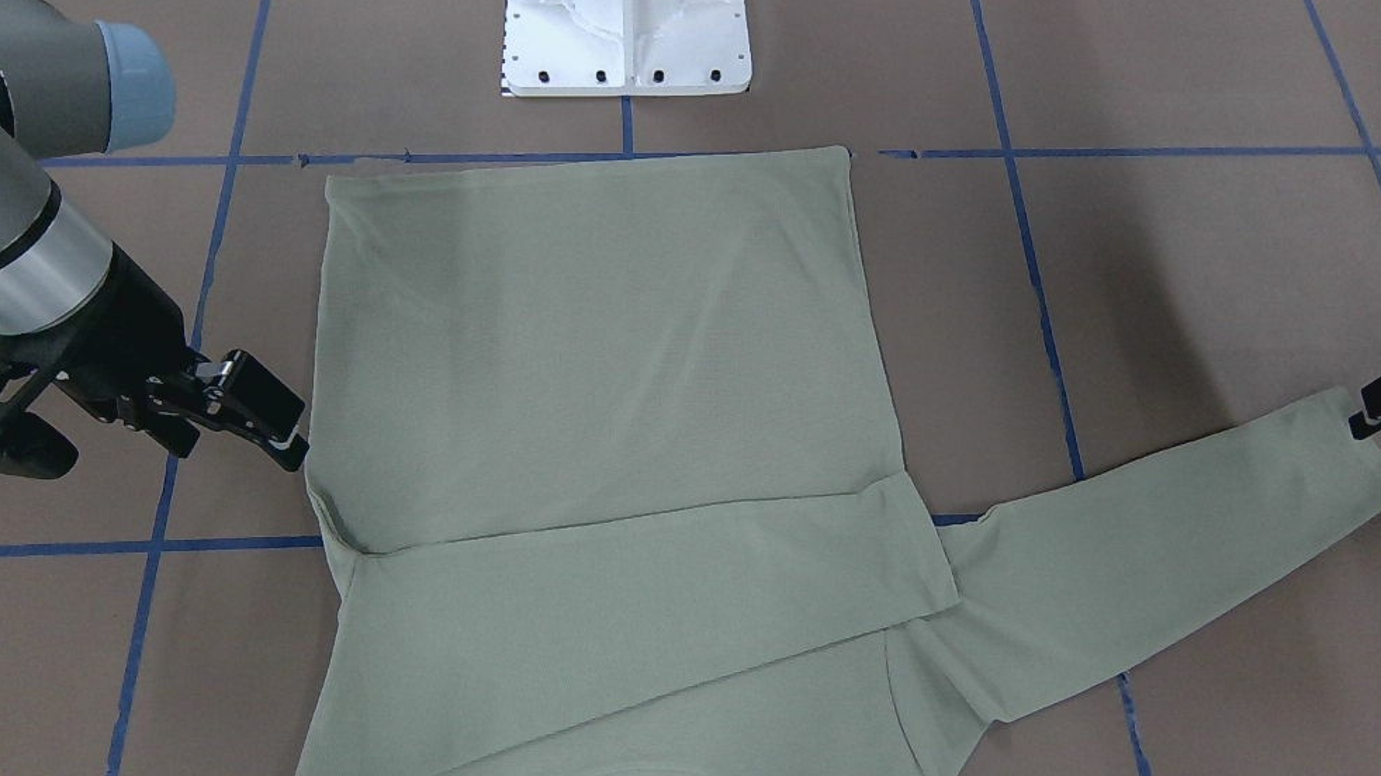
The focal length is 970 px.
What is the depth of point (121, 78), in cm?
57.4
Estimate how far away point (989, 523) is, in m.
0.84
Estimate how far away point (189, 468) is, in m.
0.84
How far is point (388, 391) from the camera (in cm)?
87.7
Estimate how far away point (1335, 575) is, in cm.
84.5
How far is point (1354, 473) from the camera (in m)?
0.89
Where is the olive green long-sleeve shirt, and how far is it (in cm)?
(602, 489), 84.2 cm
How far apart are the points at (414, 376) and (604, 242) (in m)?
0.23
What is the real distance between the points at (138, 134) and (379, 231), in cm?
34.5
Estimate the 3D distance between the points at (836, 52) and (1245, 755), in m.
0.78
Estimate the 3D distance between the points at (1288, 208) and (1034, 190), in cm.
26.8
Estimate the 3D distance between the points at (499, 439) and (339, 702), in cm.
24.8
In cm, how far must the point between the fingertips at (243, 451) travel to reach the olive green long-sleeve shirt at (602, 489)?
29.6
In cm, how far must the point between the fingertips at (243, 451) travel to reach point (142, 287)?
15.3
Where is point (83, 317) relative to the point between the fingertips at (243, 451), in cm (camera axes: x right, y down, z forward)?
-0.8, -7.6, -15.6
